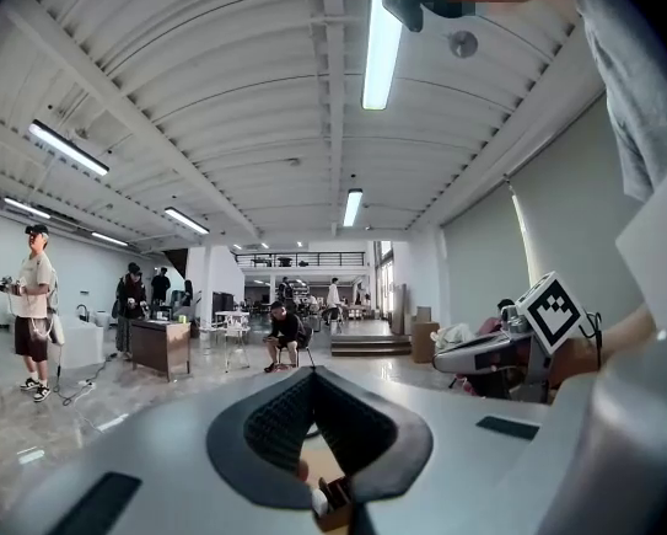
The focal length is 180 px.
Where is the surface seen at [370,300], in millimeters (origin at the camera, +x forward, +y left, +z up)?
(5248, -1059, -940)

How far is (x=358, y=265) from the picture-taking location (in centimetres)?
530.5

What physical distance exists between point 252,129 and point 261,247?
3.655 metres

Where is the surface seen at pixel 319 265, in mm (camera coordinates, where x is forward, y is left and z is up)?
(5253, 380, 71)

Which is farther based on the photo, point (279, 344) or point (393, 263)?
point (393, 263)

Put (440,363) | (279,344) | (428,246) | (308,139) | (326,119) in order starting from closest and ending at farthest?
(440,363), (326,119), (308,139), (279,344), (428,246)

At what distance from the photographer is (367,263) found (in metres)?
5.328

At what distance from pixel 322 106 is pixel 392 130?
2.731ft

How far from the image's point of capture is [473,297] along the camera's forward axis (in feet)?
8.980

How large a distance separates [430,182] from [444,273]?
1.711 m

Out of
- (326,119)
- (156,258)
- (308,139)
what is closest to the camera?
(326,119)

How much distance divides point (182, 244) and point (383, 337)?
580.6 cm

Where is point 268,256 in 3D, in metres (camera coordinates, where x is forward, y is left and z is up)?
(5.164, 1.879, 0.333)

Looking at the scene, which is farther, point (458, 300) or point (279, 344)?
point (458, 300)

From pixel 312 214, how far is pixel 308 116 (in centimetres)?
224.9

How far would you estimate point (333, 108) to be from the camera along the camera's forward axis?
1352 mm

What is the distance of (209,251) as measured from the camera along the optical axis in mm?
4178

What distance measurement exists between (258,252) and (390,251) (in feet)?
12.325

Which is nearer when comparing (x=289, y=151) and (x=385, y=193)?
(x=289, y=151)

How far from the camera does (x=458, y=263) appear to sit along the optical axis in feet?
10.315

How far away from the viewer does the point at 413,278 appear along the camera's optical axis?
4.420 m

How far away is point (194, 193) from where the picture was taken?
259.4cm

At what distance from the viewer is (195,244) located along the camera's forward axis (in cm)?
418.9
